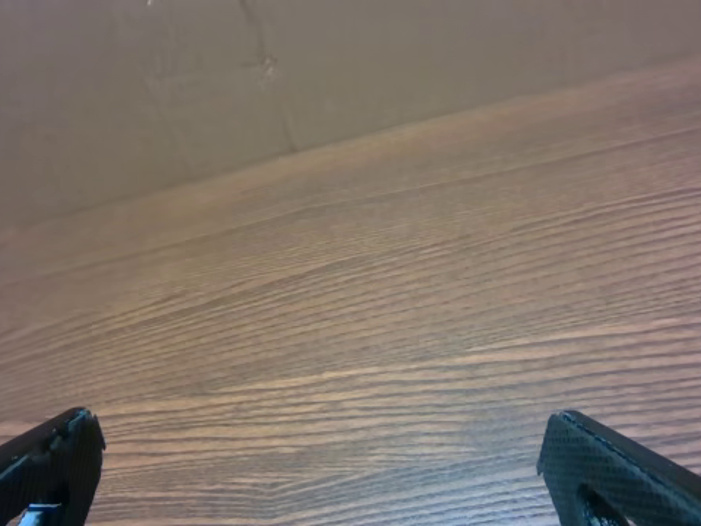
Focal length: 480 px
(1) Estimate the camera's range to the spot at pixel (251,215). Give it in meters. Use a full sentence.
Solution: From the viewpoint of this photo, the spot at pixel (251,215) is 0.518 m away.
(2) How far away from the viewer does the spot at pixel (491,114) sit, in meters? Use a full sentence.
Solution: The distance from the camera to the spot at pixel (491,114) is 0.565 m.
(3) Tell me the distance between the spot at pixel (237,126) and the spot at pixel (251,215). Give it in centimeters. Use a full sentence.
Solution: A string stretched from the spot at pixel (237,126) to the spot at pixel (251,215) would measure 15.2 cm.
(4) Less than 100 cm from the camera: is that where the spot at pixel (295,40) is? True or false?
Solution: True.
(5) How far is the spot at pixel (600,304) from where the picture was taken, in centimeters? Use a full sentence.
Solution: The camera sees the spot at pixel (600,304) at a depth of 31.1 cm.
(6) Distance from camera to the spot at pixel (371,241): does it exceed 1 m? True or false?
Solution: False.
